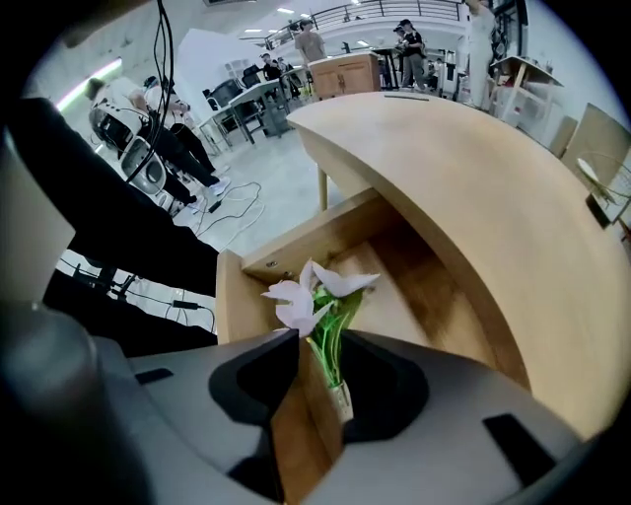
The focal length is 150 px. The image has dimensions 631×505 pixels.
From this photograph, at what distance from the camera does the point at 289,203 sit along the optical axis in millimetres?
908

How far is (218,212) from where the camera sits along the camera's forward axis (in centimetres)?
106.6

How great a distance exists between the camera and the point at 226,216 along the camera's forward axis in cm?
100.5

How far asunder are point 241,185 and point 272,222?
0.702m

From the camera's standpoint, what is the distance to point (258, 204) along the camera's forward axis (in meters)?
0.978

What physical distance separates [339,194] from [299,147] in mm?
965

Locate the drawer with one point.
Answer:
(234, 308)

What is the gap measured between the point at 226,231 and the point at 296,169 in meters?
0.732

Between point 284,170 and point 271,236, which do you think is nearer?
point 271,236

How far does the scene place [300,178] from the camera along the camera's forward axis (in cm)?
103.0

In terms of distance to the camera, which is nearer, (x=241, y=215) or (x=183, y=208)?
(x=241, y=215)

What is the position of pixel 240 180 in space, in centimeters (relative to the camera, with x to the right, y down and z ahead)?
(-75.2, -74.3, 126.4)

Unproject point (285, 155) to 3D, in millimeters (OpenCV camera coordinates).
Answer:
(-323, -1032, 1320)

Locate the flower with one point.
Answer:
(314, 291)

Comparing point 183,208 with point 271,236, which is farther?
point 183,208

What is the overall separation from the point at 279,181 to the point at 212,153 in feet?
9.514

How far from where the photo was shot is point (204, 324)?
2.124 ft

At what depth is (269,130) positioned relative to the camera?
1.855 meters

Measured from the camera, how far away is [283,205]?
2.987 feet
